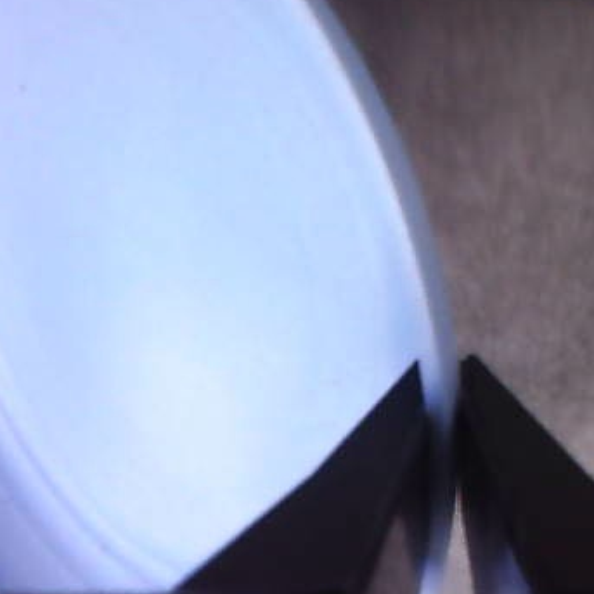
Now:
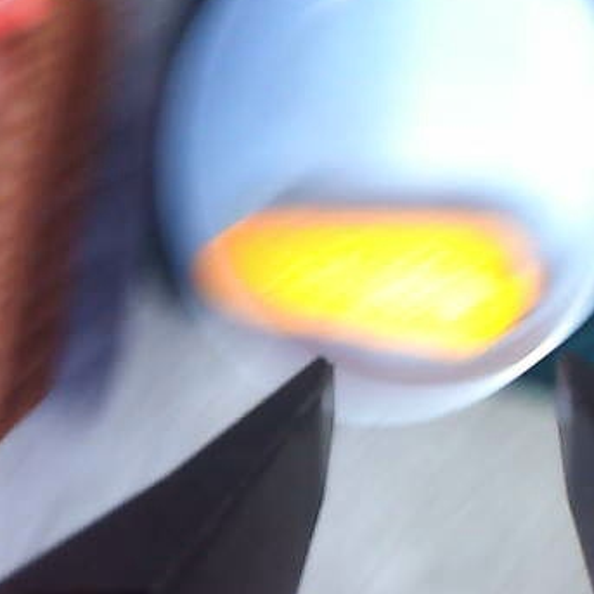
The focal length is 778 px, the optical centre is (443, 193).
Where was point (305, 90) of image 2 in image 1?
out of view
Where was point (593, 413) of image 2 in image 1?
on the gripper
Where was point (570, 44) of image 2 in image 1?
out of view
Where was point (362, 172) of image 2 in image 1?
out of view
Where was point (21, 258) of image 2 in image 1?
out of view
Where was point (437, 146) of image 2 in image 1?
out of view
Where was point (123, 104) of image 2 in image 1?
out of view
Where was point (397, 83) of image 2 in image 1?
out of view
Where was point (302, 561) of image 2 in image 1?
on the gripper
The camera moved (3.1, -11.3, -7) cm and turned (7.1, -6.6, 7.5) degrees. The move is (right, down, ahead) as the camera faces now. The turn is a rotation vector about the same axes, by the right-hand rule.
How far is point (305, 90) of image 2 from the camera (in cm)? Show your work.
Match in image 1: out of view, so can't triangulate
Depth ≈ 33.6 cm
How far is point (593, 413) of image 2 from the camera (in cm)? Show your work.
Match in image 1: it moves with the camera, so can't triangulate
Depth ≈ 9.9 cm
